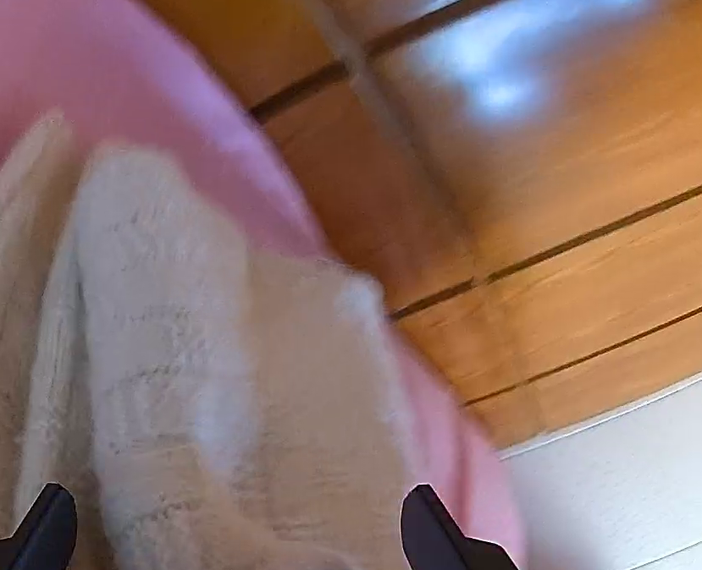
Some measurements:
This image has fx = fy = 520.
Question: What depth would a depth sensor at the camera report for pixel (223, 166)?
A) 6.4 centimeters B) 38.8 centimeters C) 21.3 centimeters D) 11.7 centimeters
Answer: B

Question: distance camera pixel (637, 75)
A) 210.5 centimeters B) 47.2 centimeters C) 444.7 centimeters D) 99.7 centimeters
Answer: B

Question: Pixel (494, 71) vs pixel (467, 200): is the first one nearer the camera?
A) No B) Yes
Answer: B

